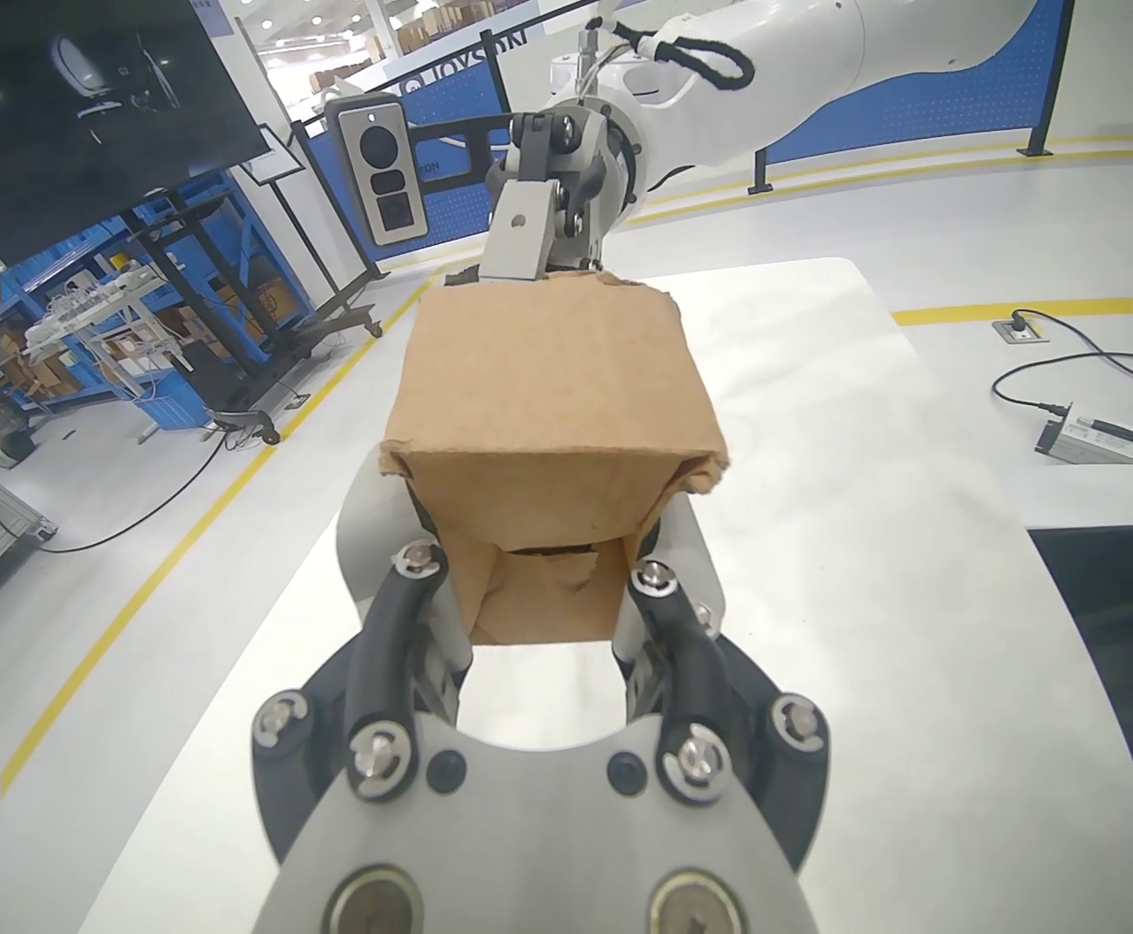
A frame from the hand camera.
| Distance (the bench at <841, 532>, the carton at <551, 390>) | 319 millimetres |
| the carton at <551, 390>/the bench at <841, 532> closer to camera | The carton |
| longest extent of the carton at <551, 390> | 101 millimetres |
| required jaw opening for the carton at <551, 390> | 61 millimetres |
